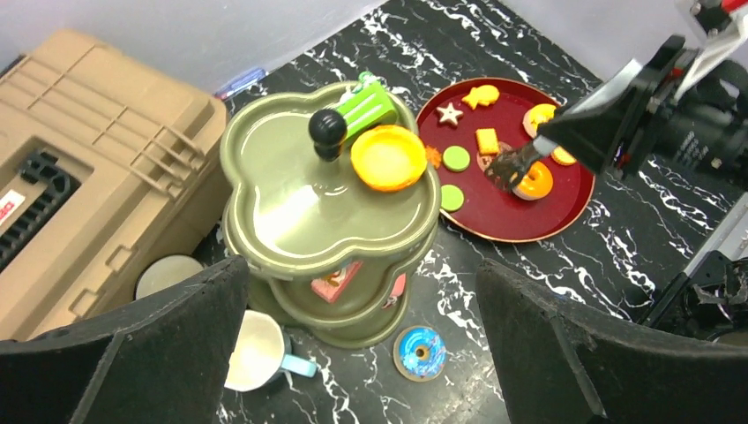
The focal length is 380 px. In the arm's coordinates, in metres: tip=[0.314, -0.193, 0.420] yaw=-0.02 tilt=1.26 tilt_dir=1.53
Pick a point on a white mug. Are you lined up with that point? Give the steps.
White mug: at (260, 359)
Spot straight below the gripper: (346, 328)
Gap right in the picture ≈ -0.090 m
Gap up in the picture ≈ -0.031 m
Picture right, in the arm's axes = (cos(yaw), sin(yaw)) = (cos(-0.02), sin(-0.02)) = (1.000, -0.020)
Picture up, in the arm's axes = (-sin(yaw), cos(yaw)) = (0.020, 1.000)
Move = gap right × picture right + gap up × picture up = -0.090 × (1.000, -0.020) + (-0.031) × (0.020, 1.000) = (-0.091, -0.029) m
Goal = tip + move = (0.314, -0.193) + (-0.091, -0.029) = (0.223, -0.222) m
Distance to move = √((-0.091)² + (-0.029)²) = 0.096 m
Lined up (within 0.02 m)? 0.096 ≥ 0.02, so no
